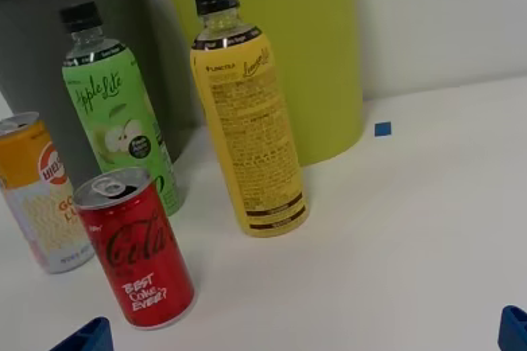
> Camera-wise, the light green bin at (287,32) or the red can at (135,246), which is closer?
The red can.
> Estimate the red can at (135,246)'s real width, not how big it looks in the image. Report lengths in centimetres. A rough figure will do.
5 centimetres.
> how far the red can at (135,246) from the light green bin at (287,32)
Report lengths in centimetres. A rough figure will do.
25 centimetres.
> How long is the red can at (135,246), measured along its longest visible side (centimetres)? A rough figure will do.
11 centimetres.
